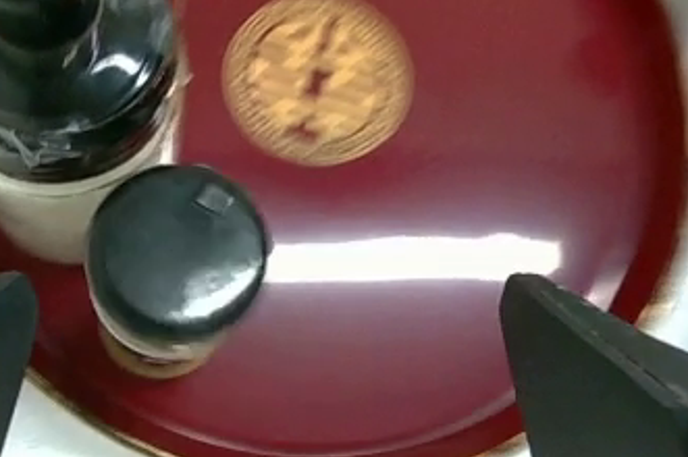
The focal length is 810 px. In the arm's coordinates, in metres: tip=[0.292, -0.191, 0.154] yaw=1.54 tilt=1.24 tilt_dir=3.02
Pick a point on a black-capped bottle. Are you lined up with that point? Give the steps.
Black-capped bottle: pixel (177, 237)
Spot straight below the gripper: (234, 326)
Gap right in the picture ≈ -0.014 m
Gap up in the picture ≈ 0.019 m
Picture right, in the arm's axes = (cos(yaw), sin(yaw)) = (cos(1.54), sin(1.54)) = (0.031, 1.000)
Picture up, in the arm's axes = (-sin(yaw), cos(yaw)) = (-1.000, 0.031)
Move = gap right × picture right + gap up × picture up = -0.014 × (0.031, 1.000) + 0.019 × (-1.000, 0.031) = (-0.019, -0.013) m
Goal = tip + move = (0.292, -0.191) + (-0.019, -0.013) = (0.273, -0.204) m
Distance to move = √((-0.019)² + (-0.013)²) = 0.023 m
Lined up (within 0.02 m)? 0.023 ≥ 0.02, so no
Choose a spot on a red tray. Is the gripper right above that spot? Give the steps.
Red tray: pixel (493, 129)
Spot straight below the gripper: (234, 326)
Gap right in the picture ≈ 0.119 m
Gap up in the picture ≈ 0.102 m
Picture right, in the arm's axes = (cos(yaw), sin(yaw)) = (cos(1.54), sin(1.54)) = (0.031, 1.000)
Picture up, in the arm's axes = (-sin(yaw), cos(yaw)) = (-1.000, 0.031)
Move = gap right × picture right + gap up × picture up = 0.119 × (0.031, 1.000) + 0.102 × (-1.000, 0.031) = (-0.098, 0.122) m
Goal = tip + move = (0.292, -0.191) + (-0.098, 0.122) = (0.194, -0.069) m
Distance to move = √((-0.098)² + 0.122²) = 0.156 m
Lined up (within 0.02 m)? 0.156 ≥ 0.02, so no
